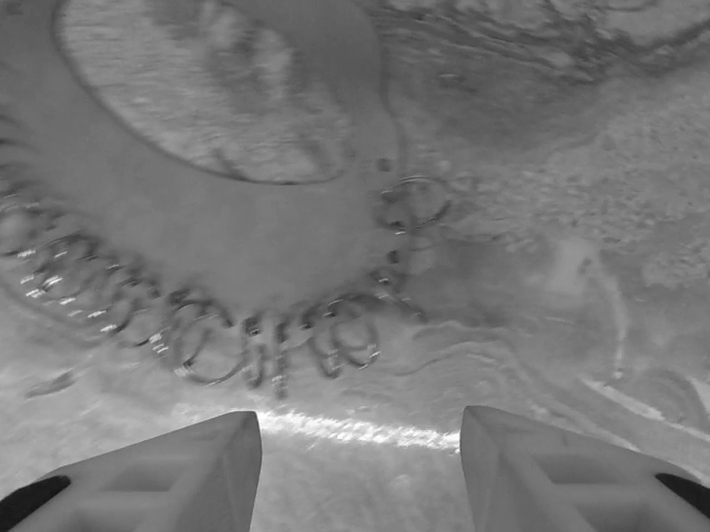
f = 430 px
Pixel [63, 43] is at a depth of 14.9 centimeters.
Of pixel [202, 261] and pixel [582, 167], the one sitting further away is pixel [202, 261].
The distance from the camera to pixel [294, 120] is 13.7 centimeters.
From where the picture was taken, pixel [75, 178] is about 15.4 centimeters away.
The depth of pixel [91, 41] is 14.7 centimeters.
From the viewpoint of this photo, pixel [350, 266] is 13.9 centimeters away.
